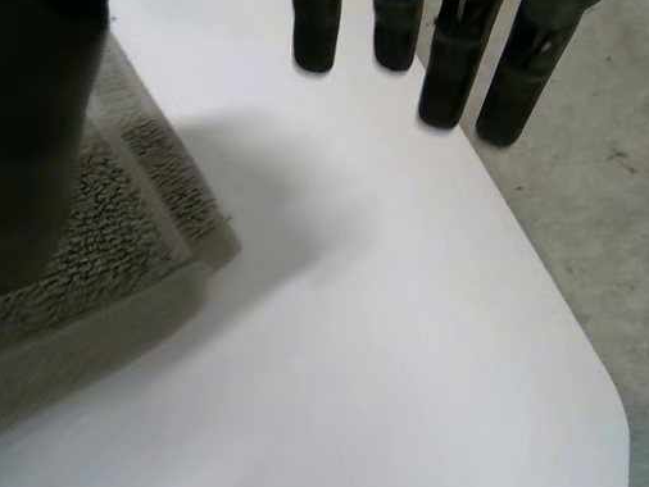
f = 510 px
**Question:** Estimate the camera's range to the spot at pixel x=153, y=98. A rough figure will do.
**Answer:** Estimated at 24 cm.

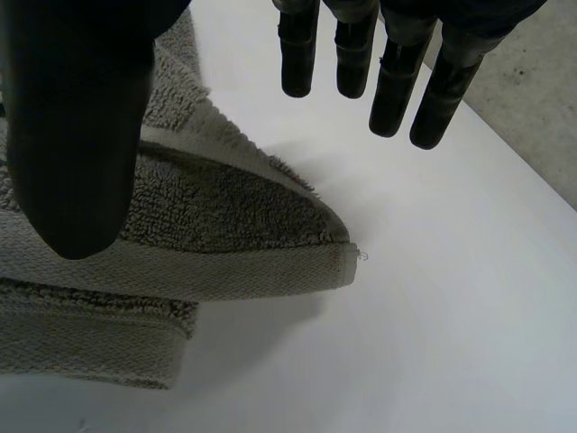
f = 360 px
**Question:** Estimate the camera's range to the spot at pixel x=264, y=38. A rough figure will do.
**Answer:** Estimated at 35 cm.

